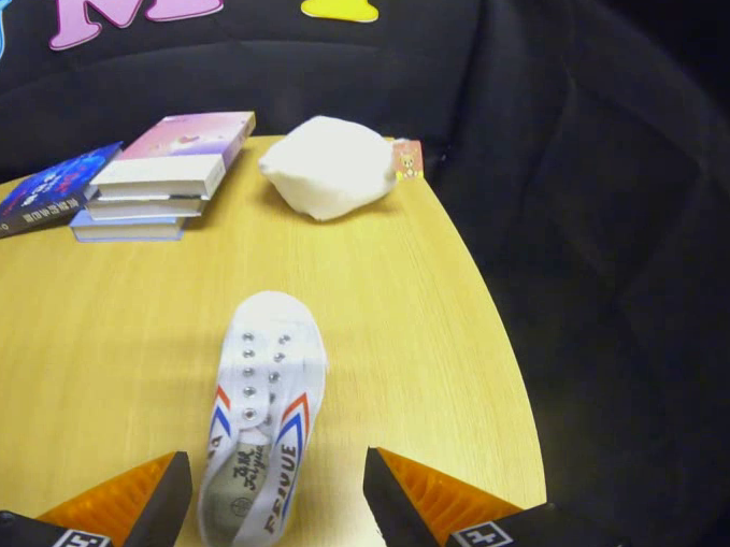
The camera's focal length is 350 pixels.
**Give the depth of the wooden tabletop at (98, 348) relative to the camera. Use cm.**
Approximately 27.0 cm.

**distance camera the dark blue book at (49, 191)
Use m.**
Approximately 0.366 m.

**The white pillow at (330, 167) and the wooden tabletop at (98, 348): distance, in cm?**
Approximately 34.0 cm.

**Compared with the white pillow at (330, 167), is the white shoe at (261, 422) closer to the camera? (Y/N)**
Y.

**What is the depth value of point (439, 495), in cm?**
Approximately 9.6 cm.

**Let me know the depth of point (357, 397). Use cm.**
Approximately 27.7 cm.

